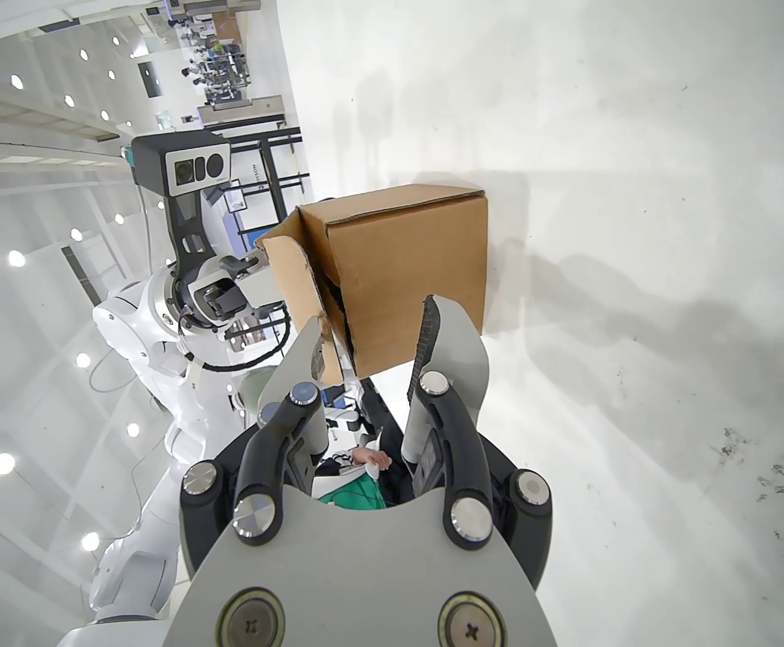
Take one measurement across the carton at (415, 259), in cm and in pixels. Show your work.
Real span ≈ 10.8 cm
Edge pixels: (288, 308), (486, 232)
Span in the image = √((486 - 288)² + (308 - 232)²) = 212 px
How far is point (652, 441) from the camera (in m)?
0.09
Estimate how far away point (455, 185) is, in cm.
15.7
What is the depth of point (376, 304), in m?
0.14
